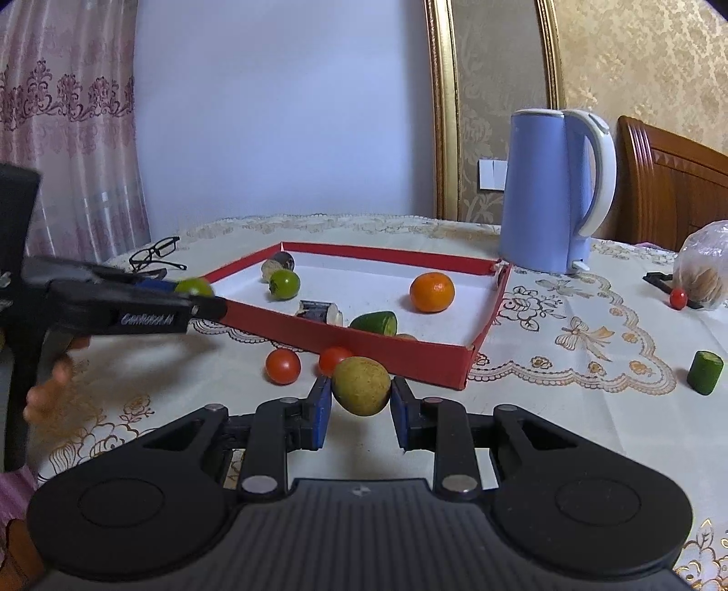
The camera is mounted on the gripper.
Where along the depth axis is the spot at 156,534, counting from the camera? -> 0.038 meters.
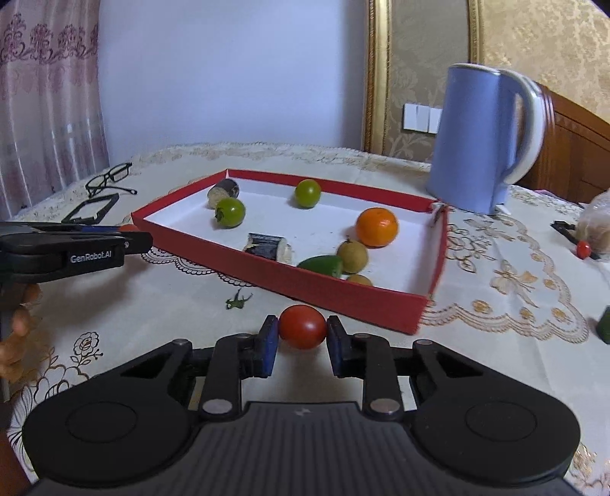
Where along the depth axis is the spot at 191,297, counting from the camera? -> 0.220 meters.
